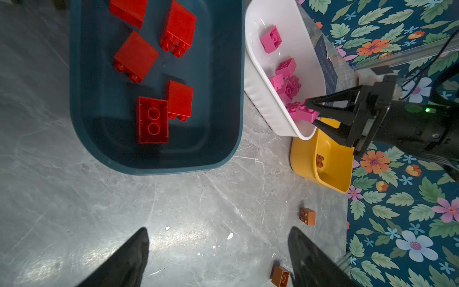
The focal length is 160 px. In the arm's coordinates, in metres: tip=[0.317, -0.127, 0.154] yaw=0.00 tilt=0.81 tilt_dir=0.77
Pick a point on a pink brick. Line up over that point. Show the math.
Pink brick: pixel (271, 40)
Going straight down, the gripper lands at: (157, 191)
Gap right in the image: about 0.194 m
Gap up in the image: about 0.249 m
Image right, in the arm's axes = (cos(yaw), sin(yaw)) = (cos(0.00), sin(0.00)) = (1.000, 0.000)
Image up, in the arm's axes = (-sin(yaw), cos(yaw)) = (0.000, 1.000)
Move = gap right * image right + gap up * image up = 0.194 * (1.000, 0.000) + 0.249 * (0.000, 1.000) = (0.194, 0.249) m
New position = tip + move = (0.317, -0.127) + (0.194, 0.249) = (0.511, 0.122) m
Distance to move = sqrt(0.194^2 + 0.249^2) = 0.316 m
Lined up before moving (within 0.02 m)? 0.316 >= 0.02, so no
